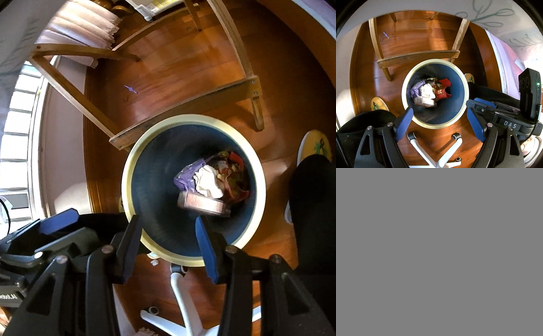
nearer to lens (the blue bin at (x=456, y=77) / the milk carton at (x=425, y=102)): the blue bin
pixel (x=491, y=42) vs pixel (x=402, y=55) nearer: pixel (x=402, y=55)
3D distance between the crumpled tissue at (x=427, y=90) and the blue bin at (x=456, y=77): 15 cm
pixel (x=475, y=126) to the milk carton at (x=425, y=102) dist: 32 cm
